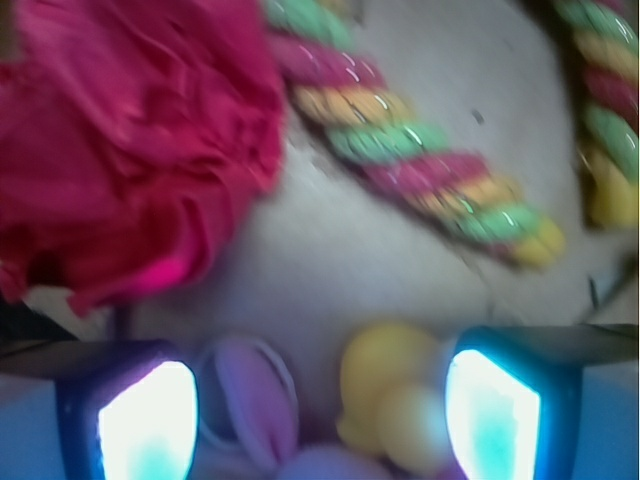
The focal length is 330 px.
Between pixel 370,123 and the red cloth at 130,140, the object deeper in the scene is pixel 370,123.
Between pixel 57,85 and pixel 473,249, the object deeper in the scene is pixel 473,249.
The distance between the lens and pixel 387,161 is 0.070 meters.
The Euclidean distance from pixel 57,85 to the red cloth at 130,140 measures 0.010 meters.
